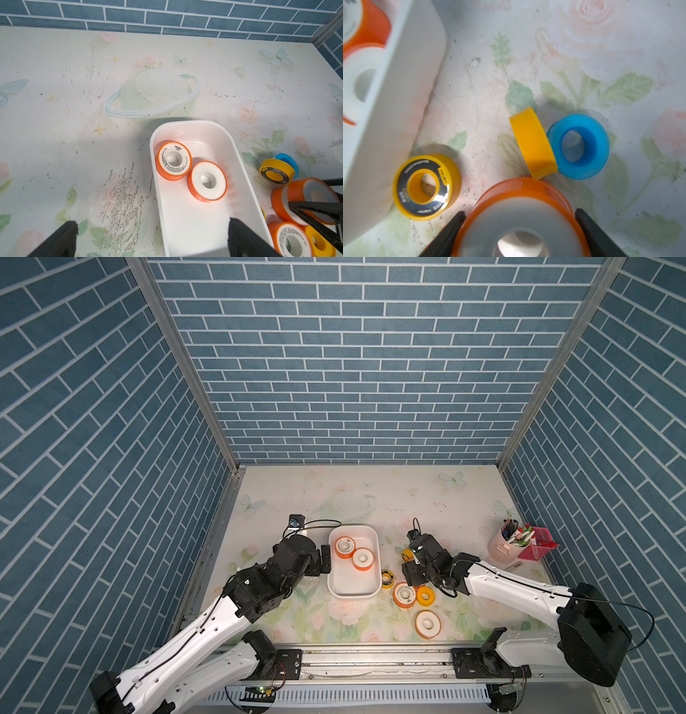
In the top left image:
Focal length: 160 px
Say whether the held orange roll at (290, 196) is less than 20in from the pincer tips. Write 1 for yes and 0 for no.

1

